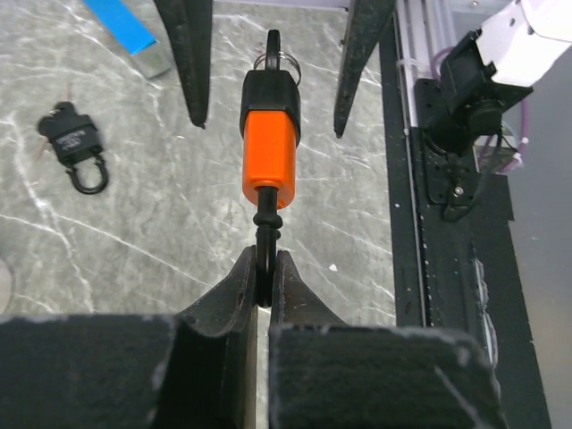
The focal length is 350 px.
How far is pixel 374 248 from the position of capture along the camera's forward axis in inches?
16.78

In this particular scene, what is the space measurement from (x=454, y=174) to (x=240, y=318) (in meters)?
0.444

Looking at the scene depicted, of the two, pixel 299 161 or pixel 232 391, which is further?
pixel 299 161

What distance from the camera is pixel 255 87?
12.7 cm

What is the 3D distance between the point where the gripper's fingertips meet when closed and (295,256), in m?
0.271

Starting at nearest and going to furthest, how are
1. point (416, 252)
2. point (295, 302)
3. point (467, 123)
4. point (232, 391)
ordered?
point (232, 391), point (295, 302), point (467, 123), point (416, 252)

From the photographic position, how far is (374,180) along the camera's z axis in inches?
18.09

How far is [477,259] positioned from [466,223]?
0.047 m

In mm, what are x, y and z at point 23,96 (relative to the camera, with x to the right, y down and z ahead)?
(-359, -165, 476)

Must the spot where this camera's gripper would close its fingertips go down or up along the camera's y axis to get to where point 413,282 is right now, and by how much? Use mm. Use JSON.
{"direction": "down", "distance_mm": 62}

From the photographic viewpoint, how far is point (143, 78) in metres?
0.498

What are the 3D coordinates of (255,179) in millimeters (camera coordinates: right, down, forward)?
(-10, -13, 120)

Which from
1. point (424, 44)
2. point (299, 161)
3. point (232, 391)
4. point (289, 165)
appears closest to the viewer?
point (232, 391)

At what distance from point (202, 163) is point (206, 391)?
16.69 inches

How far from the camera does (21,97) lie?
0.475m

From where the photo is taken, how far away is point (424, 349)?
0.032 meters

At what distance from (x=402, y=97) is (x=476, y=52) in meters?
0.164

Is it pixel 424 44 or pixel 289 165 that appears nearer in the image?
pixel 289 165

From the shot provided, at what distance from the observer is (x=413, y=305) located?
1.346 ft

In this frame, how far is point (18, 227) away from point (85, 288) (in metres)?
0.116

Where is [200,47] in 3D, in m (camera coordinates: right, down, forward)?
(-0.038, -0.076, 0.157)

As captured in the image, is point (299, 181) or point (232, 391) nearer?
point (232, 391)

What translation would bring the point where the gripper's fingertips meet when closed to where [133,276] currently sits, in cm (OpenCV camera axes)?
(-16.7, 5.1, 25.0)

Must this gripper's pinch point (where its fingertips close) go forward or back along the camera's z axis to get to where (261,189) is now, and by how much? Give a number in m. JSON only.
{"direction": "back", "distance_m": 0.027}

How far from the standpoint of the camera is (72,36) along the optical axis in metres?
0.518

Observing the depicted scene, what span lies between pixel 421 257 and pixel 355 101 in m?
0.238

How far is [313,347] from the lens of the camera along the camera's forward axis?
3.3cm
